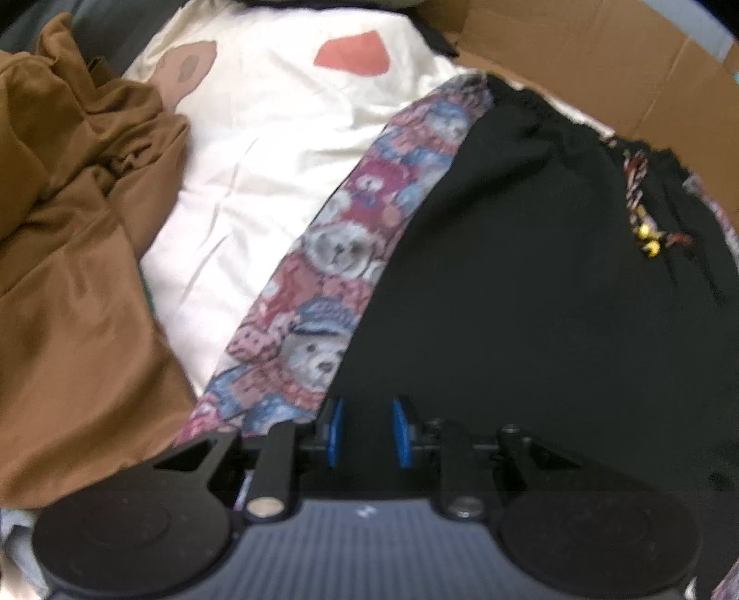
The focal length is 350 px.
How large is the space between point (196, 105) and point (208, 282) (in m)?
0.19

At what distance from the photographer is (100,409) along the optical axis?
12.2 cm

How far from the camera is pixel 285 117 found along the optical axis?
0.747ft

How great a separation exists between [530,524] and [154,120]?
1.106 ft

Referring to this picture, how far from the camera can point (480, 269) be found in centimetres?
19.2

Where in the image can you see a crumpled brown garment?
(69,277)

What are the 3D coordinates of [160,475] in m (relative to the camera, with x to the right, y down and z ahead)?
(-0.047, 0.035, 0.061)

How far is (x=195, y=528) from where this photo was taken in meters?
0.05

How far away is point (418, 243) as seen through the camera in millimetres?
195

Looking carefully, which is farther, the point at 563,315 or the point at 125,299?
the point at 563,315

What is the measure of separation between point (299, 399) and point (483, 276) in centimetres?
12.3

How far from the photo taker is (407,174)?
20.0 cm

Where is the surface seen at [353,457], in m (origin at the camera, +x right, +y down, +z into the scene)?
(-0.007, 0.063, 0.150)

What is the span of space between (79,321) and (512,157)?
0.31m

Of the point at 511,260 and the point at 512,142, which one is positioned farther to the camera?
the point at 512,142

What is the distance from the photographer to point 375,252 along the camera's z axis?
0.19 meters

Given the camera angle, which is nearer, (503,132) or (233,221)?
(233,221)

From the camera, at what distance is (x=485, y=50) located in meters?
0.38

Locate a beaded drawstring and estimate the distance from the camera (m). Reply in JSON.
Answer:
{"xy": [647, 231], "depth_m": 0.211}

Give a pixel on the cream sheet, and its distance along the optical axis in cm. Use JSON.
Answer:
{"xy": [277, 153], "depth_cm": 21.6}

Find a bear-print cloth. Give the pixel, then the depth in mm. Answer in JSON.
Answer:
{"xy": [342, 259], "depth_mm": 182}
